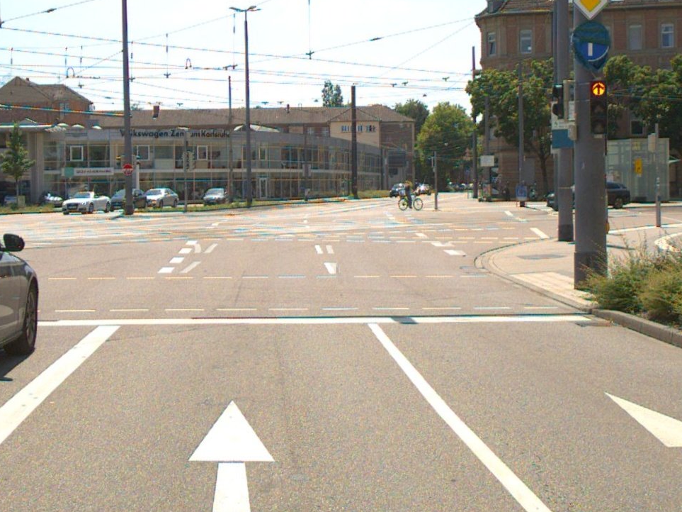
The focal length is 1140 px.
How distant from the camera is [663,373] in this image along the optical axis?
33.3 ft

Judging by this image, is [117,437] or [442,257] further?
[442,257]

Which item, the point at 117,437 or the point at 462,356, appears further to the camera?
the point at 462,356

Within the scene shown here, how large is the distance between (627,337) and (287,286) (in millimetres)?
7657

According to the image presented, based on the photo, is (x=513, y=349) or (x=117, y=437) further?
(x=513, y=349)

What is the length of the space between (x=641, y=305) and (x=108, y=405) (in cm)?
829

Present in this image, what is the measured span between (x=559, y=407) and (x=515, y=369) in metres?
1.64

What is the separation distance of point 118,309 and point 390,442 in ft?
27.2

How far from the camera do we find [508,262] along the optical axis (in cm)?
2491

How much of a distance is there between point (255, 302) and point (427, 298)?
8.59 feet

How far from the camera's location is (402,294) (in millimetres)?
17675

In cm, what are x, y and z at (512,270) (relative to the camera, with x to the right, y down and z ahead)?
(342, 26, 2303)

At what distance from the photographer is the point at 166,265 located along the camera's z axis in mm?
24105

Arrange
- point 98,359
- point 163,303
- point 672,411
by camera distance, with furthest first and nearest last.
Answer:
point 163,303, point 98,359, point 672,411

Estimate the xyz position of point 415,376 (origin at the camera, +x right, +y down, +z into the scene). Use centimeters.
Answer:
(63, 98, 990)

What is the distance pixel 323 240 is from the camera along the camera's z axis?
33065 mm

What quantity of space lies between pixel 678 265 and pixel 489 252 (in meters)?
14.1

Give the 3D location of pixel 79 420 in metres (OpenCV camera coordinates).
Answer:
(-1.80, 1.07, 7.86)

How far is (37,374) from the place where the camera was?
31.2 feet

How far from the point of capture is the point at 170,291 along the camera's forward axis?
58.6ft

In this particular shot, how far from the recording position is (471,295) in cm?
1769

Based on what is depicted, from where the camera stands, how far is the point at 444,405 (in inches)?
337

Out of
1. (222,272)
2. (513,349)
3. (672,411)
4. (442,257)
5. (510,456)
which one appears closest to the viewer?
(510,456)
